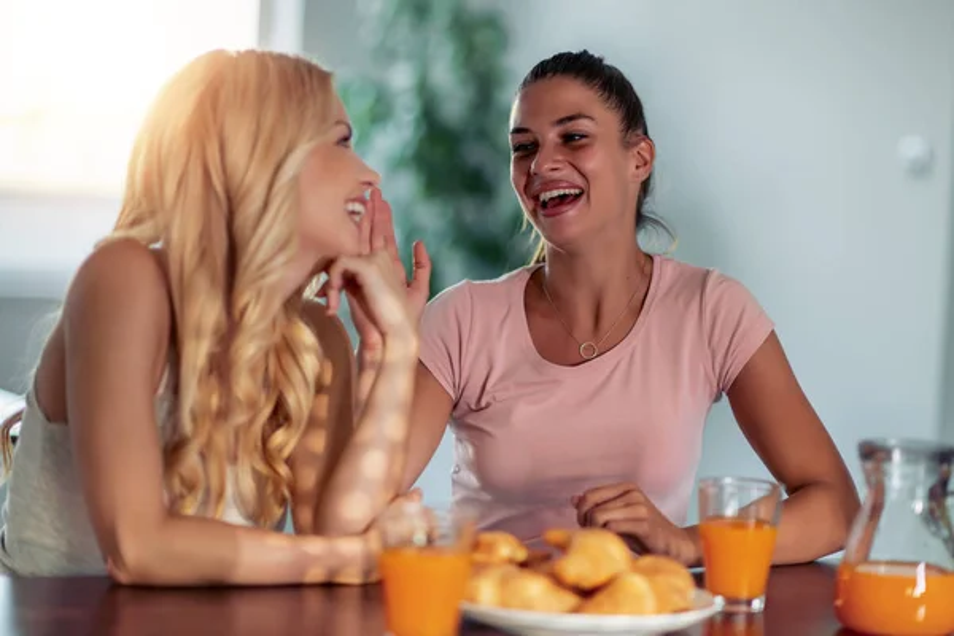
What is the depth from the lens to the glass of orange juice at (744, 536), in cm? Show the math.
Edges: (739, 476), (739, 611)
Real size parallel to the image plane: about 13.1 cm
Size in pixels = 611 - 476 = 135 px
Focal length: about 1340 px
Depth = focal length * real size / size in pixels = 1340 * 13.1 / 135 = 130.0 cm
